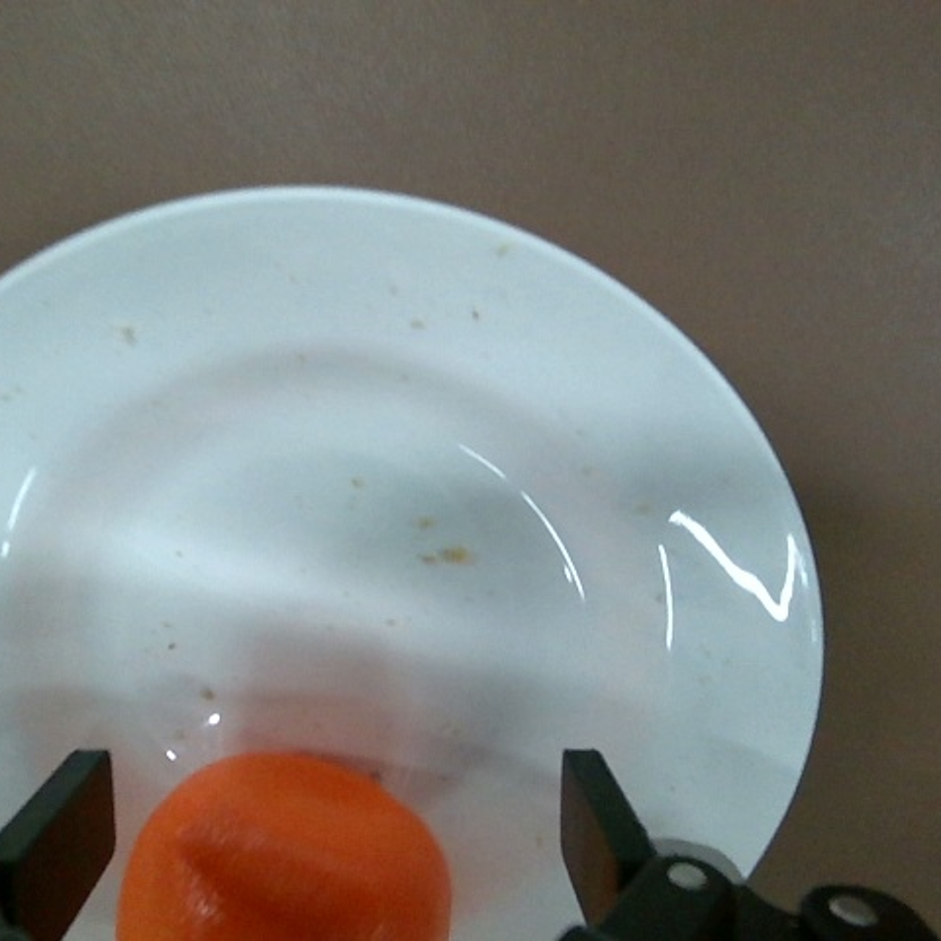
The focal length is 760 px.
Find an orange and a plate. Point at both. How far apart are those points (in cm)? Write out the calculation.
Orange: at (287, 849), depth ≈ 17.0 cm
Plate: at (344, 432), depth ≈ 18.8 cm
Offset across the image ≈ 9.6 cm
Depth offset = 18.8 − 17.0 = 1.8 cm
Total distance = √(offset across the image² + depth offset²) = √(9.6² + 1.8²) = 9.8 cm
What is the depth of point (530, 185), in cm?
17.6
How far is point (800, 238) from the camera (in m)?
0.180
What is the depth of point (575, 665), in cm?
20.1
